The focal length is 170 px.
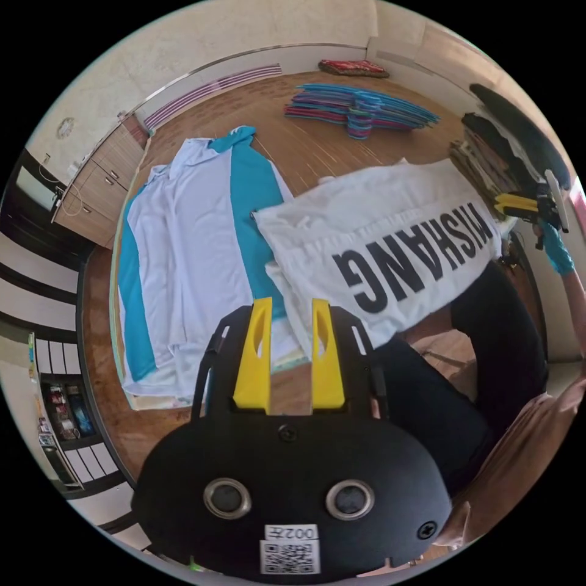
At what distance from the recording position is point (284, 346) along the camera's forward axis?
0.245 metres

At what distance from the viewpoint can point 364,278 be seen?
0.231 m

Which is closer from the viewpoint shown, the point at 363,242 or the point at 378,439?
the point at 378,439

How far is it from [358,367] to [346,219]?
25.4cm

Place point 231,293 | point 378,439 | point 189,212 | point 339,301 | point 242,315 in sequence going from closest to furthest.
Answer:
point 378,439 < point 242,315 < point 339,301 < point 231,293 < point 189,212

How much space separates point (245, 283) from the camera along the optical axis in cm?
26.8

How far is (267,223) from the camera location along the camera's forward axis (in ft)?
0.903

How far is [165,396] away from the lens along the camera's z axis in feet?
0.809

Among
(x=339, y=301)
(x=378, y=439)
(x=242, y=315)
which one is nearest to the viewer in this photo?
(x=378, y=439)

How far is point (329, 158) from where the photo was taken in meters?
0.319

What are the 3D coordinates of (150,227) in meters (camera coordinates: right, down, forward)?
(-0.391, -0.188, 0.335)

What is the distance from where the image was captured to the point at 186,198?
1.116ft

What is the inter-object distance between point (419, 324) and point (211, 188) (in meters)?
0.508

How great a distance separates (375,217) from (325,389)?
0.292 metres

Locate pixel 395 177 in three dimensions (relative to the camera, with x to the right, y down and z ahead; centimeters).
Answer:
(20.4, -25.0, 27.1)

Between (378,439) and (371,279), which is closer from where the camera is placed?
(378,439)

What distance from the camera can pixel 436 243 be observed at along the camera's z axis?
8.92 inches

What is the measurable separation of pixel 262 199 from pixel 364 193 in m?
0.195

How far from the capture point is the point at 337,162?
31.3 centimetres

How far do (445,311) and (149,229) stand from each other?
2.225ft

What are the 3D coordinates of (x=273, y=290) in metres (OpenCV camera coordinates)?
(-0.036, -0.012, 0.259)

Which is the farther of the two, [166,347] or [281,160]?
[281,160]

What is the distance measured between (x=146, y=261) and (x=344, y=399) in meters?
0.471
